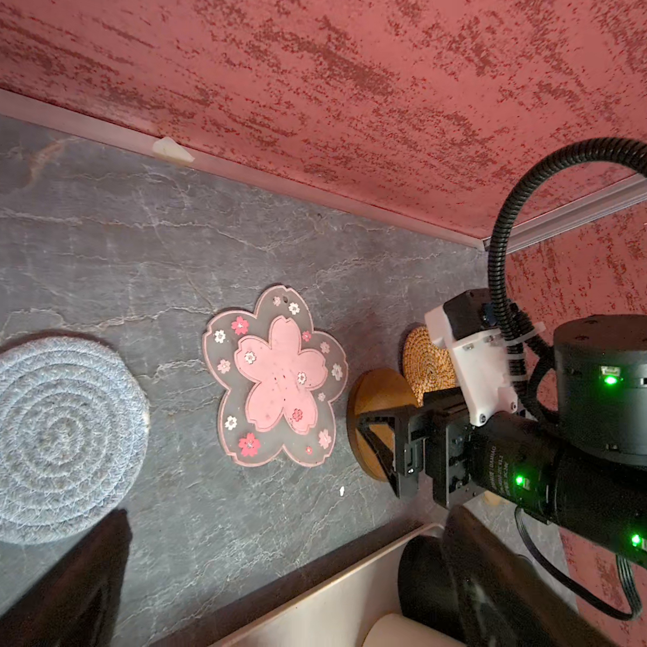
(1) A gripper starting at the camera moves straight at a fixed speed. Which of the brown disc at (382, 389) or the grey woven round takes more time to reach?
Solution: The brown disc
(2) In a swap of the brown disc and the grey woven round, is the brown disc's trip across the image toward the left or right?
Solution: Left
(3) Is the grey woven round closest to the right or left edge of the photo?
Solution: Left
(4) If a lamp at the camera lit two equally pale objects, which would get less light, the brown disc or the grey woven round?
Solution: The brown disc
